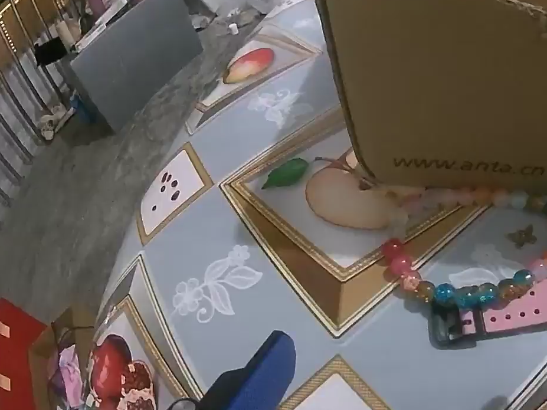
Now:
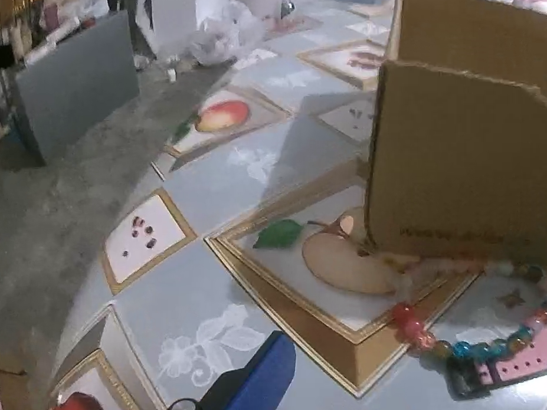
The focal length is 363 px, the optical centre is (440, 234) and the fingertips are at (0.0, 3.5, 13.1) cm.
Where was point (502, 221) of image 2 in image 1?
[505, 149]
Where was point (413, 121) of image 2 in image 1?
[367, 43]
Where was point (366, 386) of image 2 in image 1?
[346, 325]
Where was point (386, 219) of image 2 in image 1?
[375, 151]
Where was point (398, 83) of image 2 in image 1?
[339, 8]
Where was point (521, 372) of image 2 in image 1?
[514, 324]
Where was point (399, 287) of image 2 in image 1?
[394, 222]
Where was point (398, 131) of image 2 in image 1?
[357, 58]
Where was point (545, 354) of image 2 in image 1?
[546, 305]
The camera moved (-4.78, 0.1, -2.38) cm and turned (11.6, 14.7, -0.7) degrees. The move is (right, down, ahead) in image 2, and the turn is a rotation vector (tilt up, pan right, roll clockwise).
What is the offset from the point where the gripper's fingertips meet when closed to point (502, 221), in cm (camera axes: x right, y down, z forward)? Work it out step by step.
In image 1: (505, 149)
Lens distortion: small
Without the rotation = (505, 149) rotated by (-11.6, -14.7, 0.7) degrees = (411, 225)
Disparity in x = 411 - 502 = -91 px
Pixels from centre = 411 - 440 = -29 px
Depth = (focal length · move right - pixels from centre · move ahead) / disparity = (363 · (-4.78) - (-29) · (-2.38)) / (-91) = (-1735.14 - 69.02) / (-91) = -1804.16 / (-91) = 19.8 cm
Right of the camera = (x - centre x) · depth / focal length = (502 - 440) · 19.8 / 363 = 3.4 cm
Down from the camera = (y - centre y) · depth / focal length = (221 - 234) · 19.8 / 363 = -0.7 cm
Offset = (right, down, depth) - fingertips = (3.4, -0.7, 19.8) - (0.0, 3.5, 13.1) = (3.4, -4.2, 6.7) cm
Would closing now pinch that exact spot? no
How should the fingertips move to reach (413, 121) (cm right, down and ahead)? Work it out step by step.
In image 1: (367, 43)
Lens distortion: significant, but it mostly cancels in the depth
Without the rotation = (367, 43) rotated by (-11.6, -14.7, 0.7) degrees = (275, 116)
Disparity in x = 275 - 413 = -138 px
Pixels from centre = 275 - 440 = -165 px
Depth = (focal length · move right - pixels from centre · move ahead) / disparity = (363 · (-4.78) - (-165) · (-2.38)) / (-138) = (-1735.14 - 392.7) / (-138) = -2127.84 / (-138) = 15.4 cm
Right of the camera ≈ -1.2 cm
Down from the camera ≈ -5.0 cm
Offset = (right, down, depth) - fingertips = (-1.2, -5.0, 15.4) - (0.0, 3.5, 13.1) = (-1.2, -8.5, 2.3) cm
Would closing now pinch that exact spot? no
